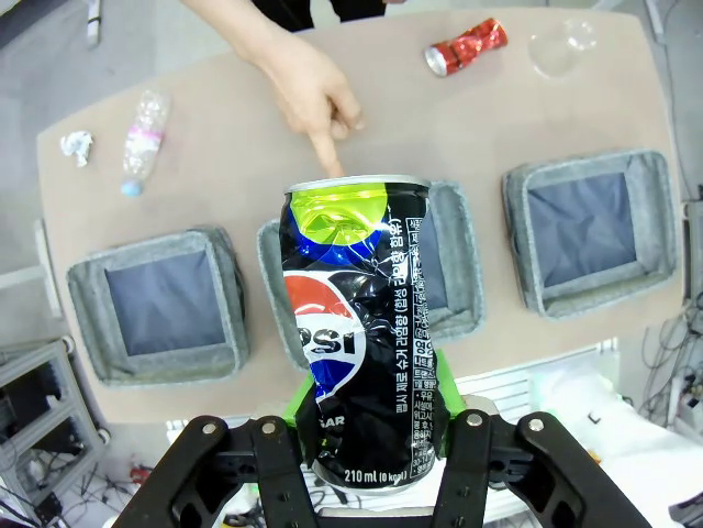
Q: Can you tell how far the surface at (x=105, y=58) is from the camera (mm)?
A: Roughly 1368 mm.
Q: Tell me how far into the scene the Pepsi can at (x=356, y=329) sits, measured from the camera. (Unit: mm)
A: Roughly 119 mm.
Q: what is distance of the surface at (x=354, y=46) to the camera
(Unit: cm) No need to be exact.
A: Roughly 55 cm.
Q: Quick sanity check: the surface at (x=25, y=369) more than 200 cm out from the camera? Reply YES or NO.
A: NO.
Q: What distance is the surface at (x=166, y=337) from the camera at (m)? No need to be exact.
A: Roughly 0.62 m.
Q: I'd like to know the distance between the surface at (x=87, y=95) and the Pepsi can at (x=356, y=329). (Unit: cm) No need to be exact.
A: Roughly 195 cm.
